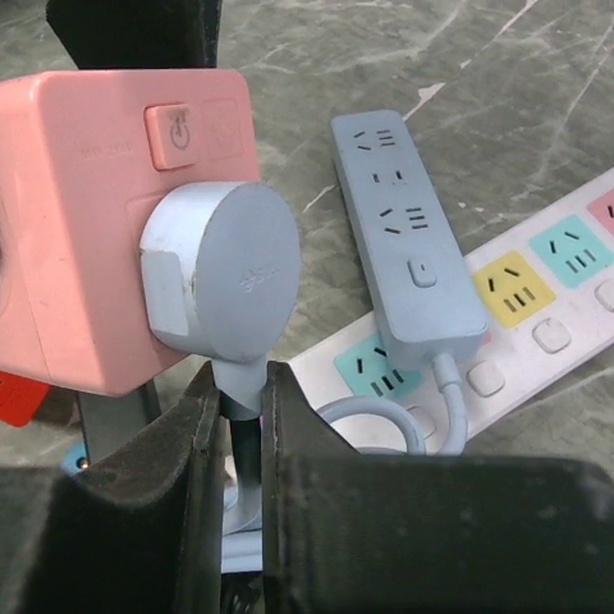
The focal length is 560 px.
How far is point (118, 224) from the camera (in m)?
0.103
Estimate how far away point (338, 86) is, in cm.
38.7
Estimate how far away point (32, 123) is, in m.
0.089
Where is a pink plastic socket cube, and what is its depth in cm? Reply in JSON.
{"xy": [95, 137], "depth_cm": 9.7}
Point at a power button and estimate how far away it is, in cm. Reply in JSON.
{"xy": [174, 137], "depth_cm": 11.0}
